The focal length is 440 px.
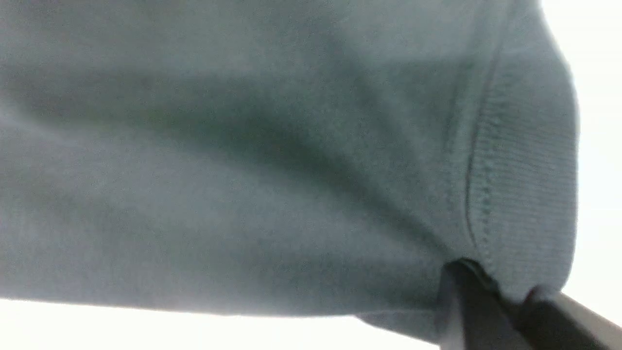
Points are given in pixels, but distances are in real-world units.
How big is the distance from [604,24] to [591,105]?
2.7cm

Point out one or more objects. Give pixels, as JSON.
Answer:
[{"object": "shirt", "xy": [243, 170]}]

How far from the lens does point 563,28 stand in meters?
0.15

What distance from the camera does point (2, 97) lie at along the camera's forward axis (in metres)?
0.16

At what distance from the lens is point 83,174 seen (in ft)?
0.53

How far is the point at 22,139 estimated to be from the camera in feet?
0.53

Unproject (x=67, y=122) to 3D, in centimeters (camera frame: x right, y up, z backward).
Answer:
(-9.1, 2.2, -16.0)

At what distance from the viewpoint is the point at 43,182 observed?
0.16 meters

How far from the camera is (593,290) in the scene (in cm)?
17.3

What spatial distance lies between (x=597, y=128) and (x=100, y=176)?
7.04 inches

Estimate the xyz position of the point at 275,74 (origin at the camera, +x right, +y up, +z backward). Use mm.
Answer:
(-15, 37, -152)

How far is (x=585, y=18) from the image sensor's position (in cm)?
14.6

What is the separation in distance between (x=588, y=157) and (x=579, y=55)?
1.42 inches

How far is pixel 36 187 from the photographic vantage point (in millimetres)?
162
